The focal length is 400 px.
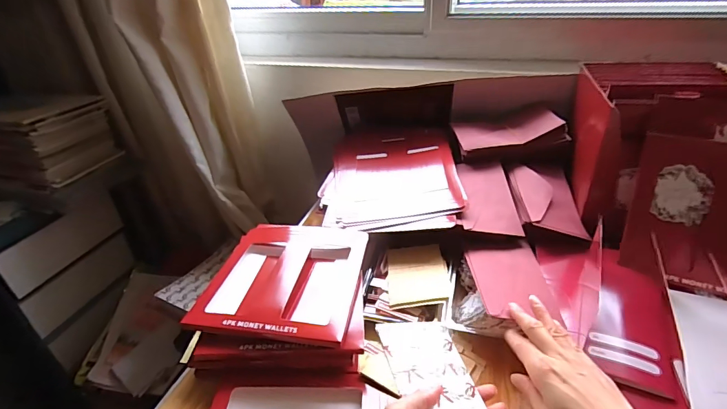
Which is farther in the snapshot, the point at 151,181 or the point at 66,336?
the point at 151,181

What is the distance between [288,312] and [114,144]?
2.660 ft

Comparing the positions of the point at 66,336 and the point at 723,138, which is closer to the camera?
the point at 723,138

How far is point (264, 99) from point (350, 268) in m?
0.568

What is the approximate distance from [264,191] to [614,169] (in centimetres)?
80.9

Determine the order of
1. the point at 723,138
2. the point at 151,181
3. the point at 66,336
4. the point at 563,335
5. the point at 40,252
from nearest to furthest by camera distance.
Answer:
1. the point at 563,335
2. the point at 723,138
3. the point at 40,252
4. the point at 66,336
5. the point at 151,181

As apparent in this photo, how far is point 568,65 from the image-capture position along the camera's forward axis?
2.581 ft

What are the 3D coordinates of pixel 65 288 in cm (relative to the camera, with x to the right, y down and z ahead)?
(-73.9, 20.7, 98.5)

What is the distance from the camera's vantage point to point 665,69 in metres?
0.645

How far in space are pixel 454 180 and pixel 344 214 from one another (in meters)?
0.193

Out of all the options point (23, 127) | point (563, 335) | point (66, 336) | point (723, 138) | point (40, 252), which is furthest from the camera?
point (66, 336)

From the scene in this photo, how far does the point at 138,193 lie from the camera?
1.209 metres

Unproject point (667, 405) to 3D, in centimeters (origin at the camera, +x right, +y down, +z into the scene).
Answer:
(30.1, 19.9, 39.4)

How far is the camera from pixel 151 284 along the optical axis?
46.33 inches

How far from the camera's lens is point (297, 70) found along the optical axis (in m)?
0.938

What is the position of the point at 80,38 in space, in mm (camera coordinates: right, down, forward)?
(-663, -388, 932)

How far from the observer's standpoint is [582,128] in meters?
0.682

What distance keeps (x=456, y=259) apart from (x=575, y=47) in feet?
1.659

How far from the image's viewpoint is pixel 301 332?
1.498 ft

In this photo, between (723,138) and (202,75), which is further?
(202,75)

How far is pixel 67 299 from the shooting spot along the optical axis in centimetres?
99.6

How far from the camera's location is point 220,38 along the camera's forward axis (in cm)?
84.3

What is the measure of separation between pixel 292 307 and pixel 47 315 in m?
0.829
